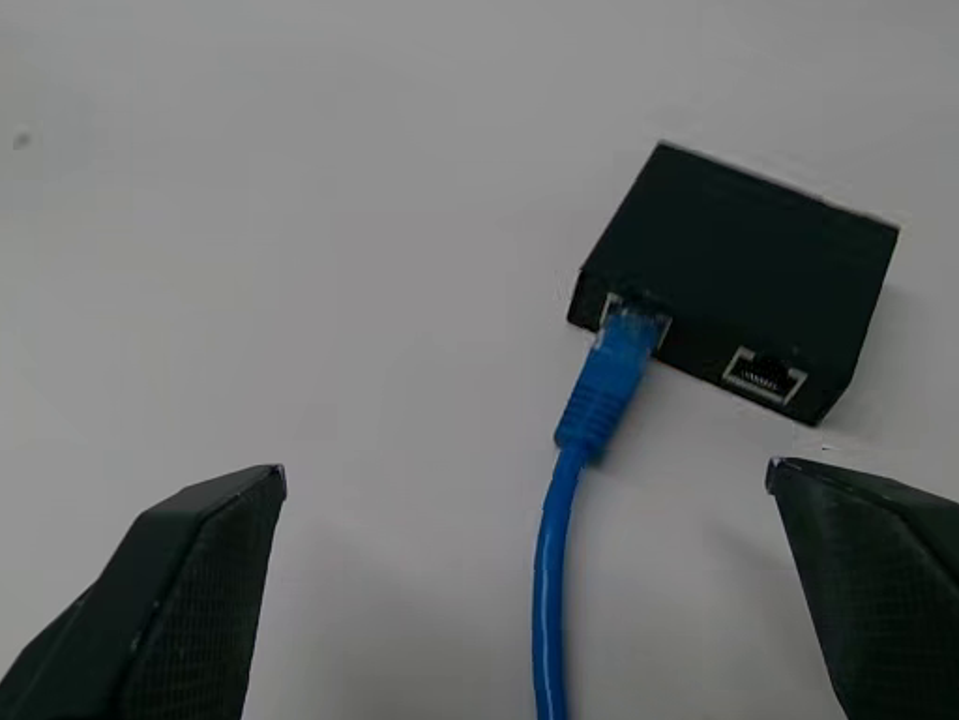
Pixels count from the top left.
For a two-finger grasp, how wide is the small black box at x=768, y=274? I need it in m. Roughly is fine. 0.05 meters
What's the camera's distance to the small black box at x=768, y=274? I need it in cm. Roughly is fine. 15 centimeters
